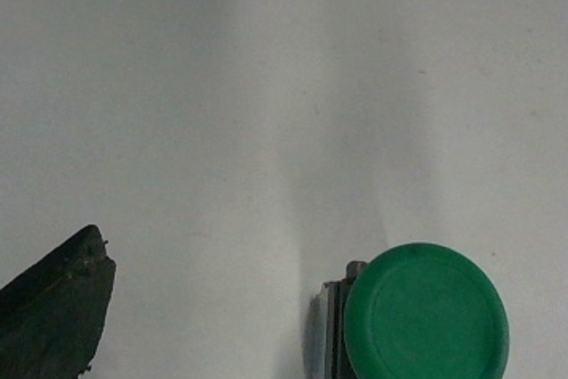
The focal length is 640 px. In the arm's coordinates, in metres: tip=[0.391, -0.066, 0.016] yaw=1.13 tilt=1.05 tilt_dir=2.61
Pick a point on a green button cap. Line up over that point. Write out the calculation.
Green button cap: pixel (433, 330)
Spot straight below the gripper: (283, 359)
Error right in the picture ≈ 0.023 m
Error up in the picture ≈ -0.004 m
Picture right, in the arm's axes = (cos(yaw), sin(yaw)) = (cos(1.13), sin(1.13)) = (0.427, 0.904)
Picture up, in the arm's axes = (-sin(yaw), cos(yaw)) = (-0.904, 0.427)
Move = error right · picture right + error up · picture up = 0.023 · (0.427, 0.904) + (-0.004) · (-0.904, 0.427) = (0.013, 0.019) m
Target = tip + move = (0.391, -0.066) + (0.013, 0.019) = (0.404, -0.047) m
Distance to move = √(0.013² + 0.019²) = 0.023 m
Lined up to begin with (within 0.02 m)? 0.023 ≥ 0.02, so no
